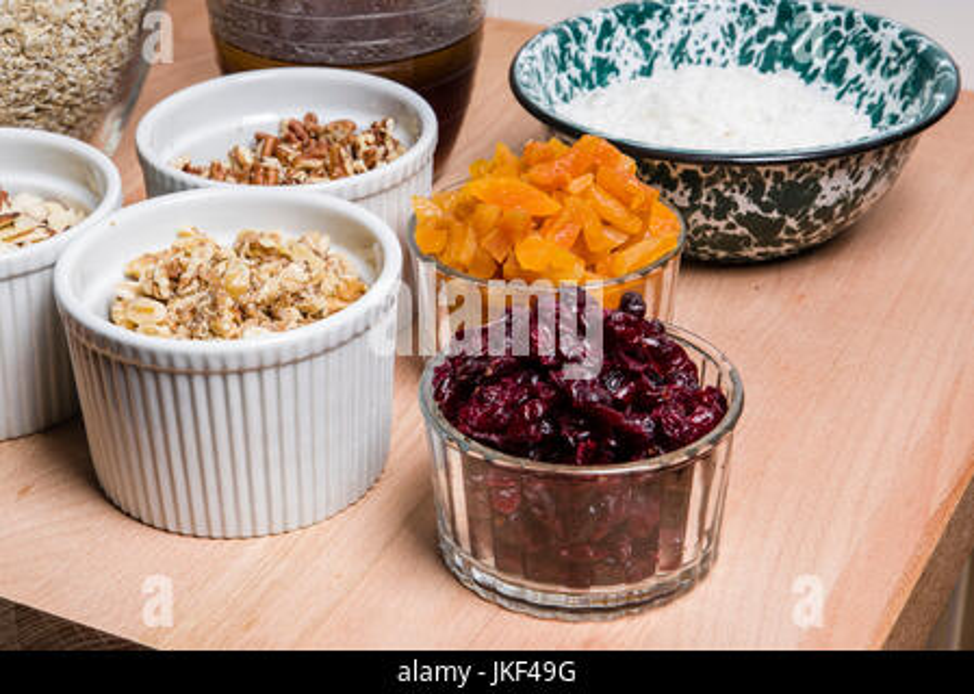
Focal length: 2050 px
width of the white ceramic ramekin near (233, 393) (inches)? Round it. Something like 4in.
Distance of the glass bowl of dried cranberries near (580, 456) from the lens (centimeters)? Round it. About 50cm from the camera.
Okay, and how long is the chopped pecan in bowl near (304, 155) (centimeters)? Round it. I'd say 7cm.
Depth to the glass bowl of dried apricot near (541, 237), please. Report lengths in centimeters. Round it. Roughly 57cm.
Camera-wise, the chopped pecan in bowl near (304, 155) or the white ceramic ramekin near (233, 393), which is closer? The white ceramic ramekin is nearer the lens.
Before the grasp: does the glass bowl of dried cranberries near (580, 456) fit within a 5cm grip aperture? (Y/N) N
